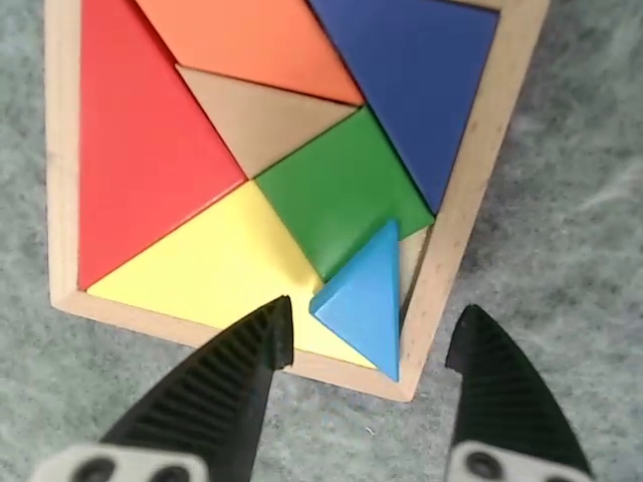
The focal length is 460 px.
(1) Compute the depth of pixel column 275, row 90 in camera coordinates. Report lengths in inches. Answer in JSON.
Solution: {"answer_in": 5.1}
(2) How distant is pixel column 275, row 90 from pixel column 331, row 39 (inches)? Answer in JSON.
Solution: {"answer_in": 0.8}
(3) How far off is the light-blue triangle seen at column 366, row 302 from whoever took this picture (inches)? Answer in JSON.
Solution: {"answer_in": 5.5}
(4) Pixel column 22, row 121 or the tray seen at column 461, row 230, farther from camera? Answer in JSON.
Solution: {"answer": "pixel column 22, row 121"}
(5) How far is pixel column 93, row 34 to pixel column 584, row 430 (inches)? Answer in JSON.
Solution: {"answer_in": 7.8}
(6) quick q: pixel column 331, row 39 farther from cam than pixel column 584, row 430? Answer in JSON.
Solution: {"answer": false}
(7) Is pixel column 167, row 44 less than 2 inches from the camera? Answer in JSON.
Solution: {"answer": false}
